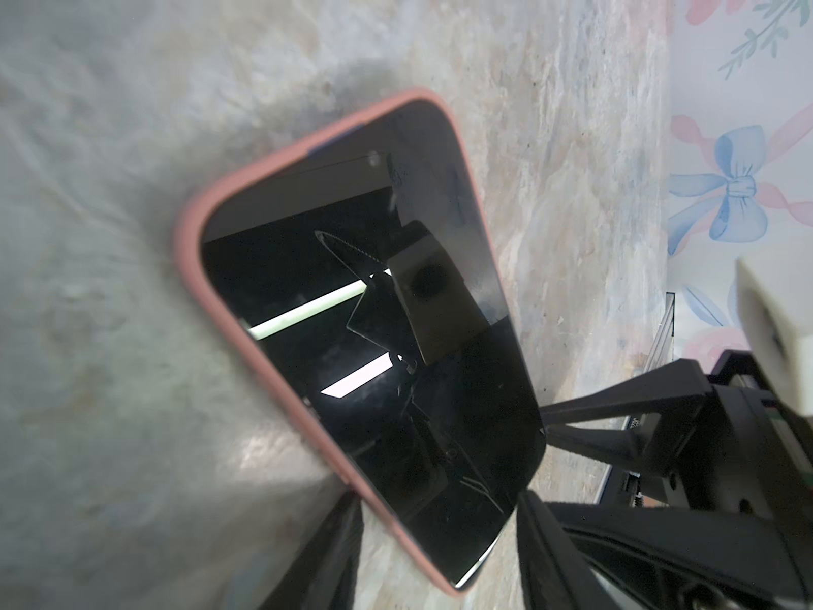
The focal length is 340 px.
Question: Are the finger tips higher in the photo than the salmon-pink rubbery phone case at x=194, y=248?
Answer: No

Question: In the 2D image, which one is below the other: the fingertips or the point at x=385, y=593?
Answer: The point at x=385, y=593

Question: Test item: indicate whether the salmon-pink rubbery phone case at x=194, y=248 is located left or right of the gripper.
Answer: Left

